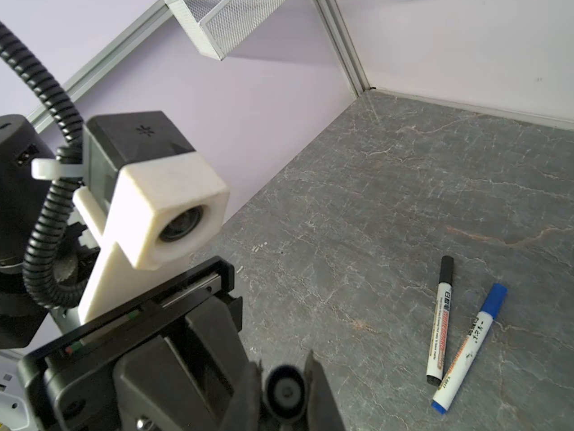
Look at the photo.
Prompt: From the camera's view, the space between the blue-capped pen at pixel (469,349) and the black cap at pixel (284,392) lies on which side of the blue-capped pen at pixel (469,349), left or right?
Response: left

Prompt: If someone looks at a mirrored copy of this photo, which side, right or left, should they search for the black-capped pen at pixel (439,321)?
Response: left

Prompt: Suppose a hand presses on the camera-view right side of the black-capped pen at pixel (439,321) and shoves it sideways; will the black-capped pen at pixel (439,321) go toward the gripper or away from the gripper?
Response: toward the gripper

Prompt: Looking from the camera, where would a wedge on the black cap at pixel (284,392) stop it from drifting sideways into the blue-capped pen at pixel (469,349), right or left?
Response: right

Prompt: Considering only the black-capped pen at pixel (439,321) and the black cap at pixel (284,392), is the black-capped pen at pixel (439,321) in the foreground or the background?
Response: the background

